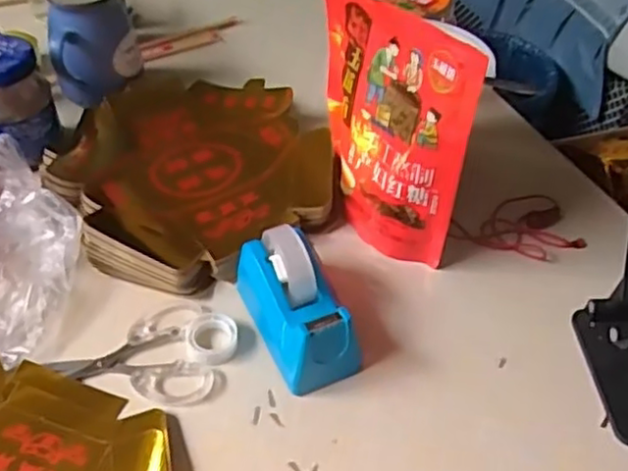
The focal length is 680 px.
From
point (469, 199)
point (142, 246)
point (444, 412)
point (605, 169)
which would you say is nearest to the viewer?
point (444, 412)

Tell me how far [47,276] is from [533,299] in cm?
36.8

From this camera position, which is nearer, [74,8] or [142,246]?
[142,246]

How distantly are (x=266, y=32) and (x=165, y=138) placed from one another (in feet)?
0.805

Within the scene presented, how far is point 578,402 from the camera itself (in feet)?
1.508

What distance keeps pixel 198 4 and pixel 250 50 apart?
0.447ft

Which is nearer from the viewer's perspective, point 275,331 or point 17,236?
point 275,331

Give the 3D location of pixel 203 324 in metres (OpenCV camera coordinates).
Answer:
(-0.080, 0.064, 0.492)

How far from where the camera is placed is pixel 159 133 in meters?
0.635

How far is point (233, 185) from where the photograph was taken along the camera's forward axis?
0.582 metres

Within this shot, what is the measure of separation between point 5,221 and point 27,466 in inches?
7.59

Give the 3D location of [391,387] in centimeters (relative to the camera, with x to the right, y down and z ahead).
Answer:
(5.4, 10.6, 47.3)

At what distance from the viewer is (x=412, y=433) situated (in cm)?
44.6

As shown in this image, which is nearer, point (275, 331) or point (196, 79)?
point (275, 331)

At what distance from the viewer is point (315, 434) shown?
442mm

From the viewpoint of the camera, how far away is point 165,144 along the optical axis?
2.052 ft

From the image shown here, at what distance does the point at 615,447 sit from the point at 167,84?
0.510 metres

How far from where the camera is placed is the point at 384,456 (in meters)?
0.433

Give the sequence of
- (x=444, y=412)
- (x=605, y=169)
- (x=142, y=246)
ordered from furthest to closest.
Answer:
(x=605, y=169) > (x=142, y=246) > (x=444, y=412)

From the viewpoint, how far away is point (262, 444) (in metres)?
0.436

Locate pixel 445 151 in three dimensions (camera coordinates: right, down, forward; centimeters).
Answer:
(8.9, -5.6, 45.4)

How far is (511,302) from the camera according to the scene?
0.523m

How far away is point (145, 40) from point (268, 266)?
1.383 feet
